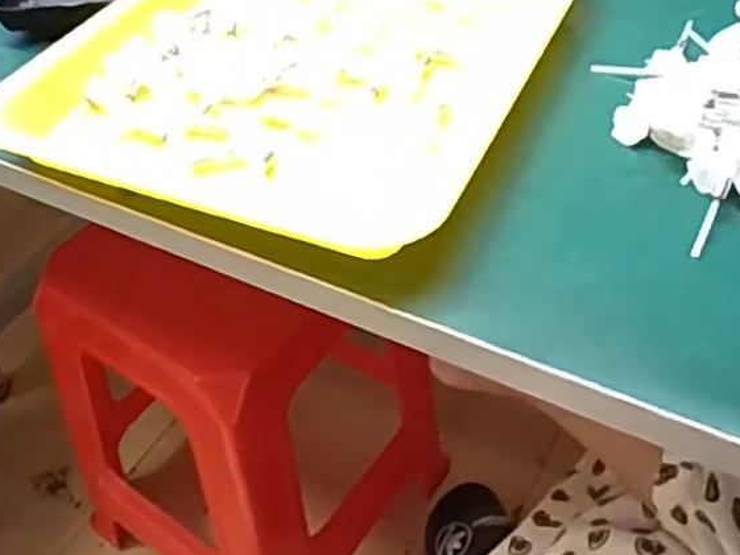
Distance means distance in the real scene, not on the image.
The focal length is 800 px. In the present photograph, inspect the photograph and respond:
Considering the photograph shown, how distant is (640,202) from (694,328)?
77 millimetres

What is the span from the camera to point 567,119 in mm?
436

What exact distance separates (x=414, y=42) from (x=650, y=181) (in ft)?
0.561

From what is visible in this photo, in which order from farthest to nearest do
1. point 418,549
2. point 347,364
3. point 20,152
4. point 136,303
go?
point 418,549 → point 347,364 → point 136,303 → point 20,152

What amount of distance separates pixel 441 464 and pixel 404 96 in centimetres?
75.0

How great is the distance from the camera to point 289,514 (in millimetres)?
803

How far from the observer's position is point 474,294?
13.65 inches

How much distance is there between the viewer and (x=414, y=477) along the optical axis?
39.47 inches

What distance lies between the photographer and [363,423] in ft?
2.999

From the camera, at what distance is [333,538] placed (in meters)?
0.889

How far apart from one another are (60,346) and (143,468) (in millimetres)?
430

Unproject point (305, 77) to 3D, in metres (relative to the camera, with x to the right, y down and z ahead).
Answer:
(-0.037, -0.115, 0.454)

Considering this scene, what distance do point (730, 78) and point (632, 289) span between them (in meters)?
0.154

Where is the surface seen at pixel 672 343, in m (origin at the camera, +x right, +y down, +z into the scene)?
(0.121, 0.026, 0.328)

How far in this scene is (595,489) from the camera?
2.063 ft

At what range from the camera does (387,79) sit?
45.8cm

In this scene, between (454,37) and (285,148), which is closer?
(285,148)

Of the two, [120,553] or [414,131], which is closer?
[414,131]

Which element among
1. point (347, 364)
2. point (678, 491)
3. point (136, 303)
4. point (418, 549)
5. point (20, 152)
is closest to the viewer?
point (20, 152)

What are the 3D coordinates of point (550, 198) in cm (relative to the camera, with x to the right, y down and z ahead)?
(8.6, -3.8, 38.5)

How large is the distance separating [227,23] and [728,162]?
1.003 feet

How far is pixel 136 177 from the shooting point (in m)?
0.407

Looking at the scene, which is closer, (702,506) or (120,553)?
(702,506)
